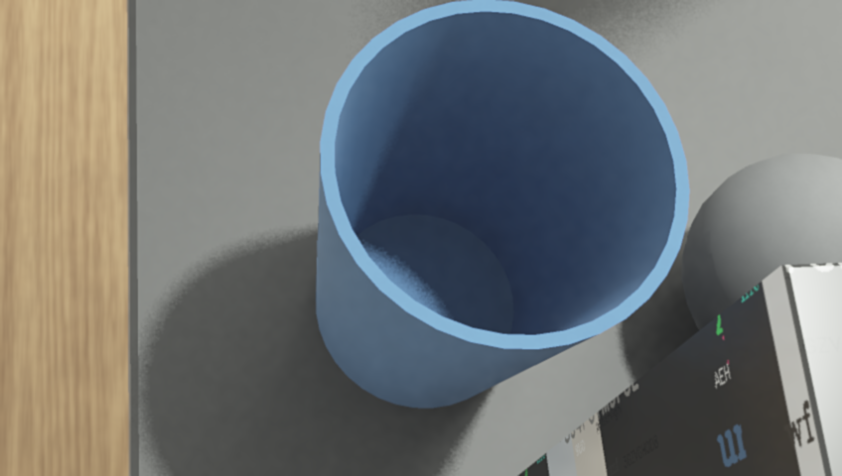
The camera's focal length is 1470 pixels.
Operator: Check which of the surface at (839,273) and the surface at (825,102) is farther from the camera.
Robot: The surface at (825,102) lies farther out.
Operator: How much depth separates the surface at (622,90) from the surface at (501,313)?
Robot: Looks like 0.068 meters.
Operator: With the surface at (404,342) as zero, what's the depth of the surface at (229,350)?
Robot: By about 0.065 meters.
Operator: the depth at the surface at (605,161)?
Robot: 0.350 meters.
Operator: How far into the scene is the cup at (489,199), counting from the camera?
Robot: It's roughly 0.394 meters from the lens.
